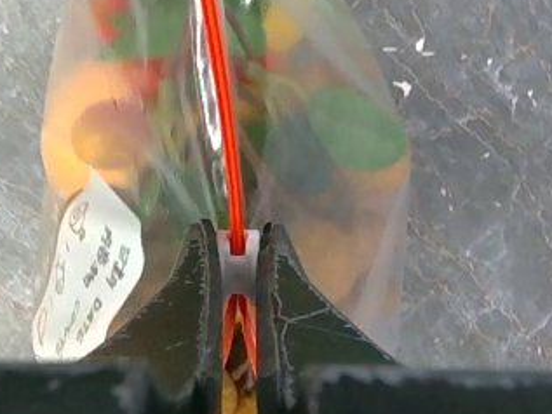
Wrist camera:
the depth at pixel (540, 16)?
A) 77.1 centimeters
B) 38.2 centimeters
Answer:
B
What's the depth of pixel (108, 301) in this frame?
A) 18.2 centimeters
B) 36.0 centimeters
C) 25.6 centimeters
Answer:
A
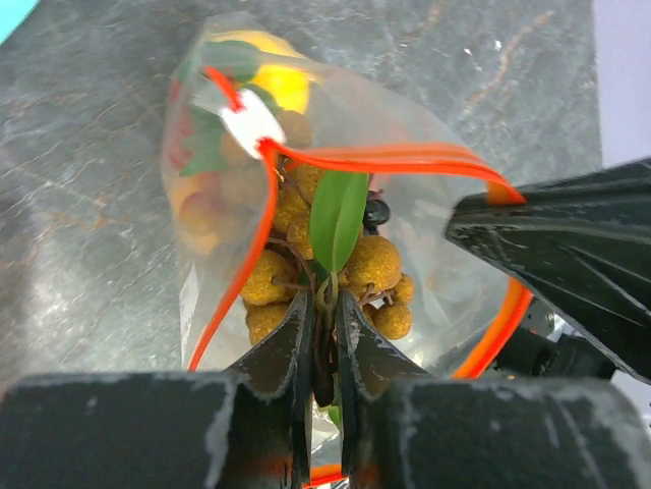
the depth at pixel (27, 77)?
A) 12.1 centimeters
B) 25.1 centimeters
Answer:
B
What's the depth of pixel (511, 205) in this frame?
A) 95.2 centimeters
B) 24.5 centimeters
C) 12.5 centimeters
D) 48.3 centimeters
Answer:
C
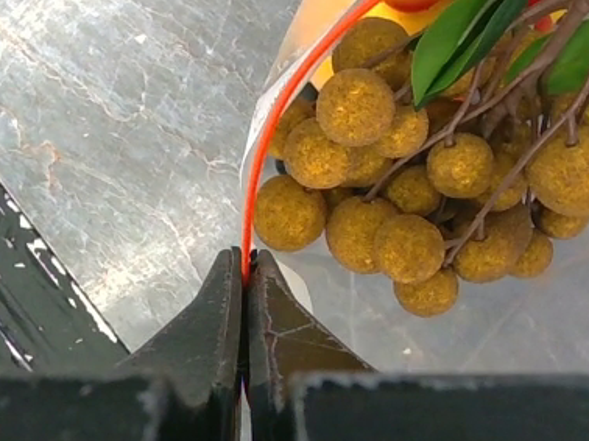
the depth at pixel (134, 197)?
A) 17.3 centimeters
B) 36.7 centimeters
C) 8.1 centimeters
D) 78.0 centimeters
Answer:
B
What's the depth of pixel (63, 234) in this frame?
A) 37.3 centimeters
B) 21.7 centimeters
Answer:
A
